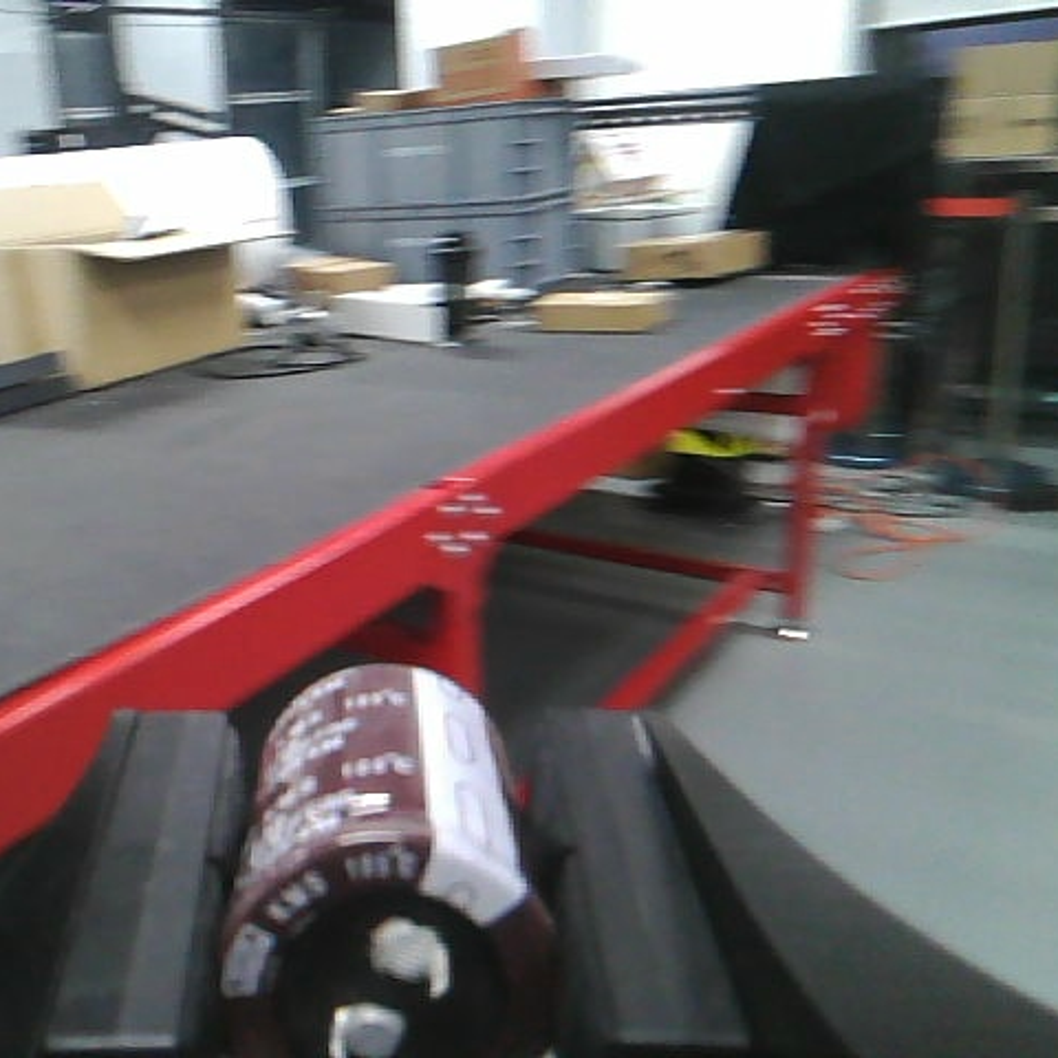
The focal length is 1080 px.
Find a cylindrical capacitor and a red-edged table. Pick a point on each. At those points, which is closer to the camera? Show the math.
Cylindrical capacitor: at (373, 849), depth ~ 9.2 cm
Red-edged table: at (228, 618), depth ~ 91.1 cm
Comparison: 9.2 < 91.1
Answer: cylindrical capacitor
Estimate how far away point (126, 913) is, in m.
0.09
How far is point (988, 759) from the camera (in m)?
2.58
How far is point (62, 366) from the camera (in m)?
1.56
